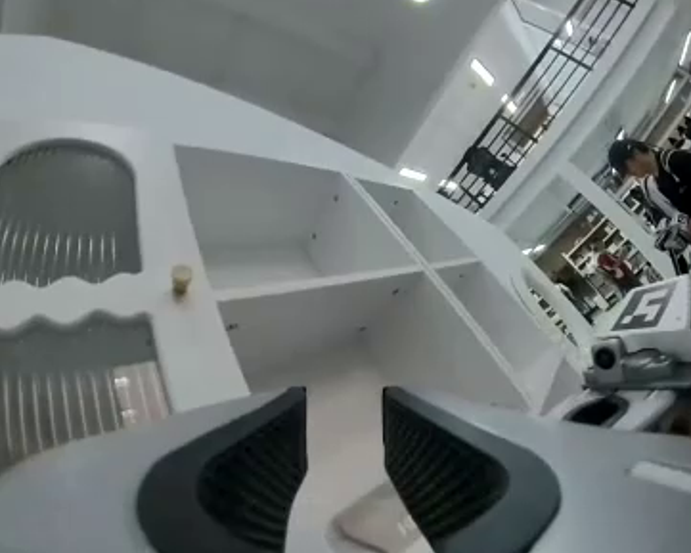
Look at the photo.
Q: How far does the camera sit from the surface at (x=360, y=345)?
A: 25.7 in
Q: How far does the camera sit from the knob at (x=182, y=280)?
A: 9.4 in
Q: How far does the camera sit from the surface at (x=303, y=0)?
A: 123.1 in
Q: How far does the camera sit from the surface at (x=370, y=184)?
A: 29.8 in
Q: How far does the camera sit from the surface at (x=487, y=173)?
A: 157.9 in
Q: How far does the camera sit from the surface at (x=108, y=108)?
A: 31.9 in
